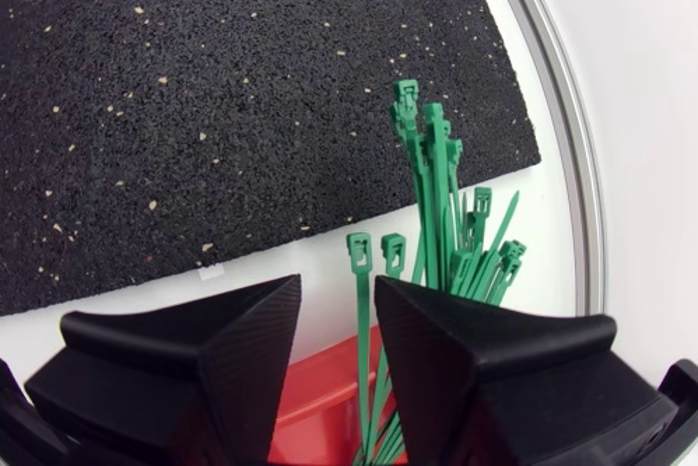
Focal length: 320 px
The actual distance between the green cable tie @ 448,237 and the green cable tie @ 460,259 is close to one centimetre.
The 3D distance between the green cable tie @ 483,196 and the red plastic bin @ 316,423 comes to nineteen centimetres.
